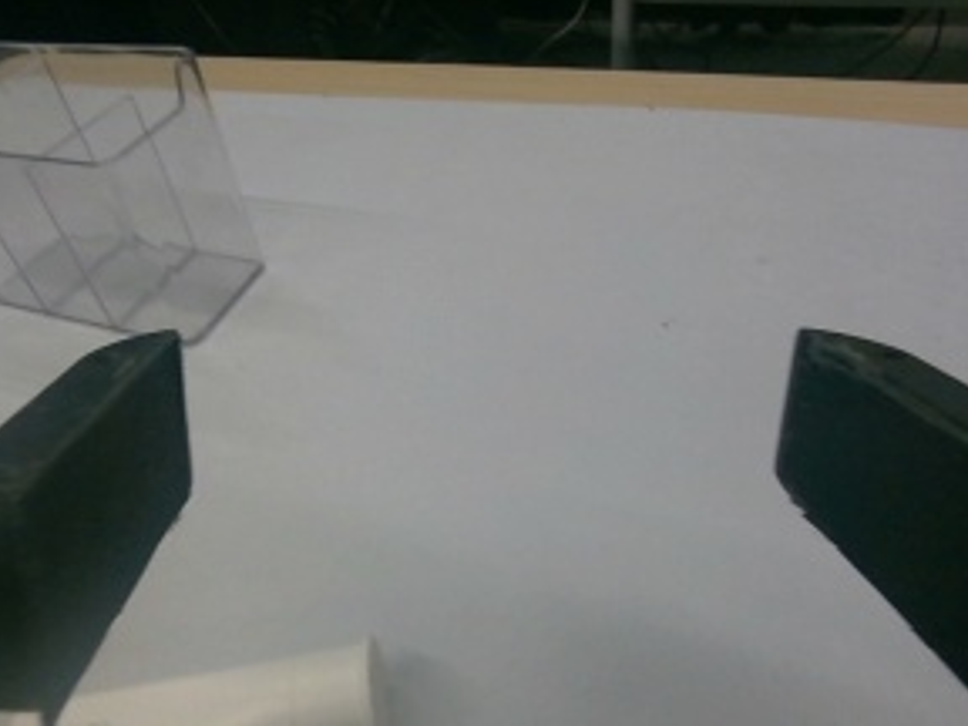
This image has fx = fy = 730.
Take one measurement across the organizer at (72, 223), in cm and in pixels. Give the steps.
True span ≈ 12.6 cm
Edge pixels: (13, 46), (108, 326)
Apparent span = √((108 - 13)² + (326 - 46)²) = 296 px
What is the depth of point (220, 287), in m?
0.31
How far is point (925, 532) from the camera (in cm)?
7.2
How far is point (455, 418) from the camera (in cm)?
25.3
